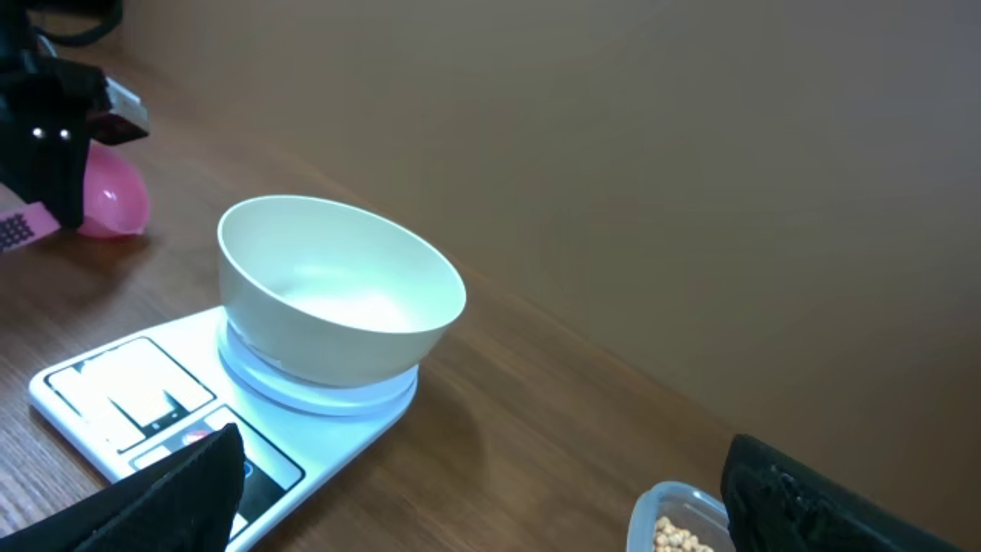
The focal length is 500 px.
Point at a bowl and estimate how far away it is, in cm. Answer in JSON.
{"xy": [345, 293], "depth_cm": 39.9}
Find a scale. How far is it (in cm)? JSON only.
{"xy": [155, 390], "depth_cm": 27.9}
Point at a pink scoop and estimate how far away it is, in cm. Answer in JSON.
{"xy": [114, 200], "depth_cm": 40.5}
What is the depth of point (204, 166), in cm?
59.9
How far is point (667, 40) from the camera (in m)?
0.523
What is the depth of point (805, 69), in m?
0.480
